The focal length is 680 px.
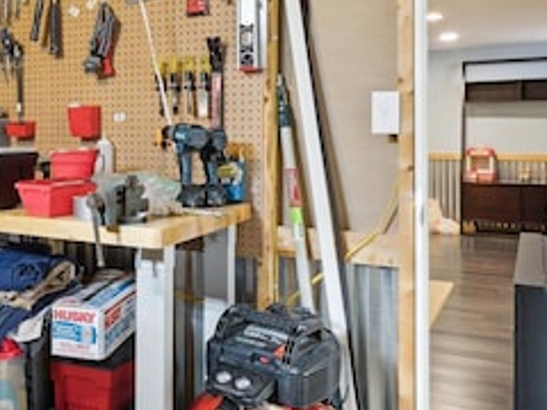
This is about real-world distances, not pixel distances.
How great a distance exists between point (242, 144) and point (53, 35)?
2.88 feet

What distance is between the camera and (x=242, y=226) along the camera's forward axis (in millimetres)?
2431

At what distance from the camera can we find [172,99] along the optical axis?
2.42 m

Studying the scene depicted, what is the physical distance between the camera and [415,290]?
2316 mm

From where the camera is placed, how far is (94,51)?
245cm

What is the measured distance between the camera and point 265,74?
2323mm

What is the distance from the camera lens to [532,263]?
12.0ft

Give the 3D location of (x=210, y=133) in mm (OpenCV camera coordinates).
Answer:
(-198, -223, 2110)

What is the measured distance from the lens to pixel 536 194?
929cm

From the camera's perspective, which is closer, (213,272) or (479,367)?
(213,272)

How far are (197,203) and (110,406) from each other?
672 millimetres

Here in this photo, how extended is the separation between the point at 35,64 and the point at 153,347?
4.43 feet

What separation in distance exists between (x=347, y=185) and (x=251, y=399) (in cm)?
87

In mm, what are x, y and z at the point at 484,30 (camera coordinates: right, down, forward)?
(2179, -1925, 8065)

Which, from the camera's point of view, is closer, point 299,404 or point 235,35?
point 299,404

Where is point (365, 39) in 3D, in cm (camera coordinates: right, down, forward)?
(28, -54, 231)

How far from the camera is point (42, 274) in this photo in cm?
212

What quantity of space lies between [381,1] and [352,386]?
1.22 metres

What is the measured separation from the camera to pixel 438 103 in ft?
33.1

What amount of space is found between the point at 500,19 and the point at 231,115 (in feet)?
18.5

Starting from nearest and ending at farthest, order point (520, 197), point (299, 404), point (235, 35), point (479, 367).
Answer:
point (299, 404) → point (235, 35) → point (479, 367) → point (520, 197)

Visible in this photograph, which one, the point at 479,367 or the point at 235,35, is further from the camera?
the point at 479,367

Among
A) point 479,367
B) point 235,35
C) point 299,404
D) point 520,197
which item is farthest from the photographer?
point 520,197
